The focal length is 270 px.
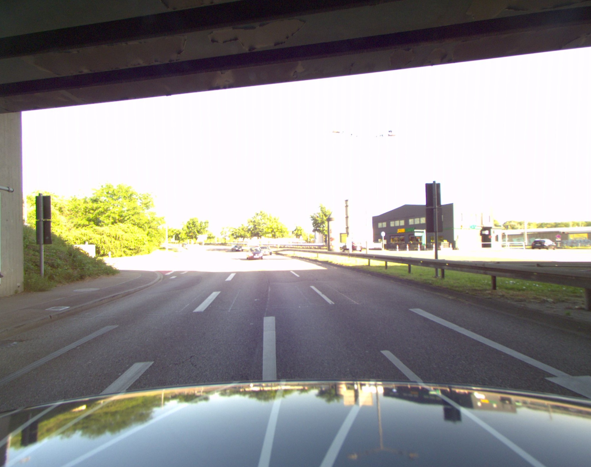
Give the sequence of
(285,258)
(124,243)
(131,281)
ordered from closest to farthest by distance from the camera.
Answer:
(131,281) → (285,258) → (124,243)

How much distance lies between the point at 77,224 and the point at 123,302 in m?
56.9

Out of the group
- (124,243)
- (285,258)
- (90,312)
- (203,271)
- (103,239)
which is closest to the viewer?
(90,312)

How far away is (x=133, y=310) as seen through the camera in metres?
7.30

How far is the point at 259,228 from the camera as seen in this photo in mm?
59598

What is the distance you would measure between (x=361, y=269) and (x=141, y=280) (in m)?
11.5

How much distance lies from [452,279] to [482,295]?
3569 millimetres

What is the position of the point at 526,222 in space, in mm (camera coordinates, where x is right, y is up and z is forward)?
(49701, 2237, 60113)

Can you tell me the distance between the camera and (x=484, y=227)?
4577cm

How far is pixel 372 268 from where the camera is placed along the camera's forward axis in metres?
14.4

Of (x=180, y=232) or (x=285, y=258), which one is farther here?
(x=180, y=232)

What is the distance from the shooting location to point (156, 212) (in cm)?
5737

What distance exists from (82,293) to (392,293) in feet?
34.8

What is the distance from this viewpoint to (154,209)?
57515 millimetres

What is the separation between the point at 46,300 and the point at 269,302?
22.6ft

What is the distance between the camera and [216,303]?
7790mm

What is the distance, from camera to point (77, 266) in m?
12.7

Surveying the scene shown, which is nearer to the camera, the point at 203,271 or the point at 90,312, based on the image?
the point at 90,312

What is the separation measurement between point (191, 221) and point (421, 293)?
5347 cm

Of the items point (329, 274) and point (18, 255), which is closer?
point (18, 255)

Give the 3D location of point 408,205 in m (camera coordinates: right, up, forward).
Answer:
(20.68, 4.99, 50.46)

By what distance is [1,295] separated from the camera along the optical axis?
7.46m

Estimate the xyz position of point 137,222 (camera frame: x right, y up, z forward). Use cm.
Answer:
(-3026, 207, 4969)
